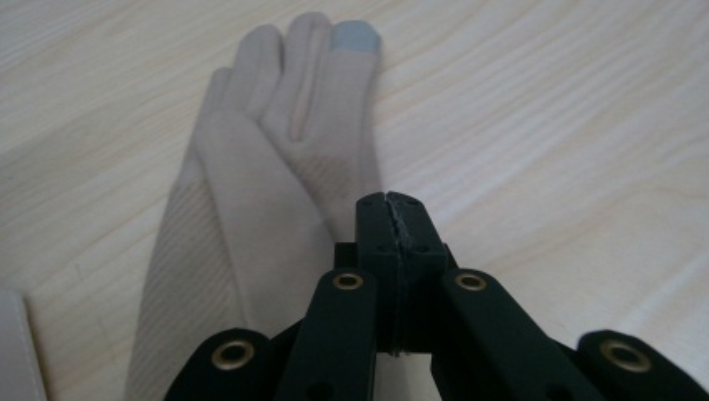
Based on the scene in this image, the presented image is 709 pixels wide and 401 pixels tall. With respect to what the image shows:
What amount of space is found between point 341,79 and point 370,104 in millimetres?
20

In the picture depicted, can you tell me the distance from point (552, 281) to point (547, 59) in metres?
0.109

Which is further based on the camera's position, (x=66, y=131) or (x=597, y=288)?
(x=66, y=131)

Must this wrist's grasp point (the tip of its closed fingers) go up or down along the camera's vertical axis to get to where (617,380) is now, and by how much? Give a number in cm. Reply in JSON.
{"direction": "down", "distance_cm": 1.8}

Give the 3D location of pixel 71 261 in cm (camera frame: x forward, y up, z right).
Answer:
(14.5, -2.4, -11.4)

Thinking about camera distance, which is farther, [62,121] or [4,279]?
[62,121]

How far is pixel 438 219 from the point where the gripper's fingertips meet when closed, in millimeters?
36

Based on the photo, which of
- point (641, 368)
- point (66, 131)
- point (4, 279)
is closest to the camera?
point (641, 368)

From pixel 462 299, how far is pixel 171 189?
132 millimetres

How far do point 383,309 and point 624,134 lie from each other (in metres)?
0.141

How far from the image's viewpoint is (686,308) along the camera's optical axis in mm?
121

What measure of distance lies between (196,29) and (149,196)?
10.2 centimetres

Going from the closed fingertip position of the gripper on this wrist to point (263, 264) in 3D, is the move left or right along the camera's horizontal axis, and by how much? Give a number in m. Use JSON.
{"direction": "left", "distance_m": 0.039}

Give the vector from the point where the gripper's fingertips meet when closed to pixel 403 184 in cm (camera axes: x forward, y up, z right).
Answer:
(3.5, 1.4, 1.0)

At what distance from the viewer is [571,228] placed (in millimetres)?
136

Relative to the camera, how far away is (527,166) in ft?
0.488

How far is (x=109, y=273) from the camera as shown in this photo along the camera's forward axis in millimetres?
142

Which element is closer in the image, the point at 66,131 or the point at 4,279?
the point at 4,279

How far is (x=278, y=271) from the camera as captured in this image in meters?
0.115

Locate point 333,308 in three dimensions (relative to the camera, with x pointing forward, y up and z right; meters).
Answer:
(0.064, -0.019, -0.004)

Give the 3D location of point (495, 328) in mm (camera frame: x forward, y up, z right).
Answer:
(59, -21, 23)

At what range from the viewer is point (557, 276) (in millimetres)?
129

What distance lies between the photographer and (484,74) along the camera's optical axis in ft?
0.561

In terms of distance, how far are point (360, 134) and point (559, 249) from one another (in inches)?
3.55

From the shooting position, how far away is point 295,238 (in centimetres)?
12.1

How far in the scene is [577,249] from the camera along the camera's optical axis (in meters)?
0.132

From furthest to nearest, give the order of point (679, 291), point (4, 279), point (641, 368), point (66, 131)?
point (66, 131)
point (4, 279)
point (679, 291)
point (641, 368)
